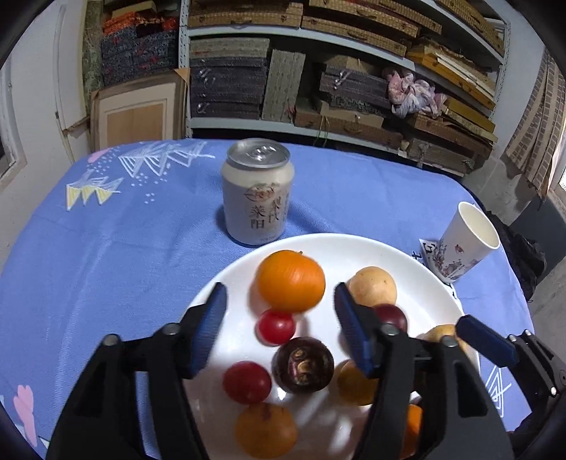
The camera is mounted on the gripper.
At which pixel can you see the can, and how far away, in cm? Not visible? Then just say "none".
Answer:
(258, 193), 17.0 centimetres
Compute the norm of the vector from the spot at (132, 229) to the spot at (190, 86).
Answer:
103.3 centimetres
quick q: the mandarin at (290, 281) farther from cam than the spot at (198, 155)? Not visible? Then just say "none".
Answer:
No
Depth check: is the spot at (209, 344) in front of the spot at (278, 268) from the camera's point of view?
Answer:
Yes
